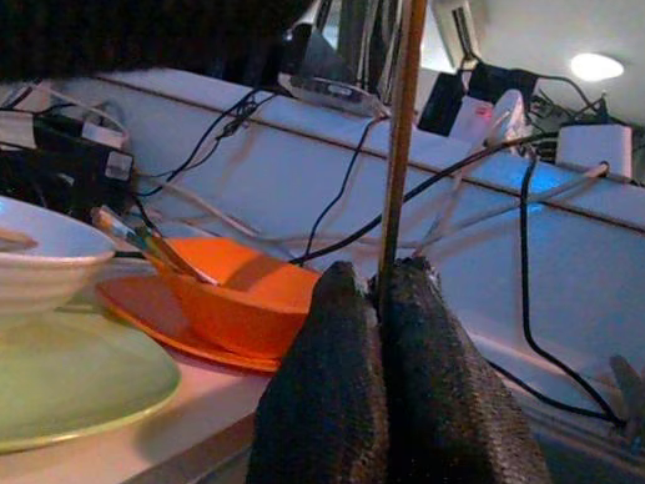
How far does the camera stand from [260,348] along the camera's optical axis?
36.4cm

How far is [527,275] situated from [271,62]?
1.432 ft

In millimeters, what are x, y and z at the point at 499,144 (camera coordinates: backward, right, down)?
(-513, 184, -102)

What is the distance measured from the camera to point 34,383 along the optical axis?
0.804 ft

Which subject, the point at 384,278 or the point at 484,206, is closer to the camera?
the point at 384,278

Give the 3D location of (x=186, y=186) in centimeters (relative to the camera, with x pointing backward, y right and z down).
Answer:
(-68.8, -18.5, -7.6)

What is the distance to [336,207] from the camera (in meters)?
0.596

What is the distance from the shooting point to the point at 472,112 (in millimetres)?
593

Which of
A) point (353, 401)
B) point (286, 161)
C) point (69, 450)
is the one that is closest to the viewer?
point (353, 401)

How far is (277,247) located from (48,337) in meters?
0.340

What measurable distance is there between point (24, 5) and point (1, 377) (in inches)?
9.66

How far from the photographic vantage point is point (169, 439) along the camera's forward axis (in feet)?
0.800

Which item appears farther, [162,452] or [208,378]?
[208,378]

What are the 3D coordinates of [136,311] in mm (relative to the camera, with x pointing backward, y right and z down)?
(-376, -138, 51)

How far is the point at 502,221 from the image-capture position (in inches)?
20.66

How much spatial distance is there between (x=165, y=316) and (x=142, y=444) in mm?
165

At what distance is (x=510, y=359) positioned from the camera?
0.504 metres

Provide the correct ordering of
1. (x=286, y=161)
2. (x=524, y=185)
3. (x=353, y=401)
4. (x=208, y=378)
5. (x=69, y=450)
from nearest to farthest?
(x=353, y=401), (x=69, y=450), (x=208, y=378), (x=524, y=185), (x=286, y=161)

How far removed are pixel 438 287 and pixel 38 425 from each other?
196mm

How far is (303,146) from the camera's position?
2.017ft

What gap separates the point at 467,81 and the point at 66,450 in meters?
0.565

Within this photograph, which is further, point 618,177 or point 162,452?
point 618,177

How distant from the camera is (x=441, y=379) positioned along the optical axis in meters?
0.063
